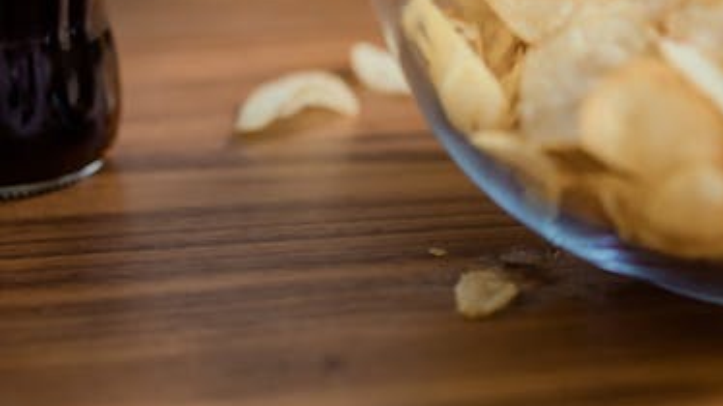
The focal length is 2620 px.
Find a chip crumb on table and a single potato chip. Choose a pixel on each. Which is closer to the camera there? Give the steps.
Chip crumb on table: at (294, 99), depth ≈ 77.5 cm
Single potato chip: at (455, 70), depth ≈ 63.9 cm
Comparison: 63.9 < 77.5
Closer: single potato chip
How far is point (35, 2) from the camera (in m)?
0.730
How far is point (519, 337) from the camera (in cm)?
63.8
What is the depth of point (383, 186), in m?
0.723
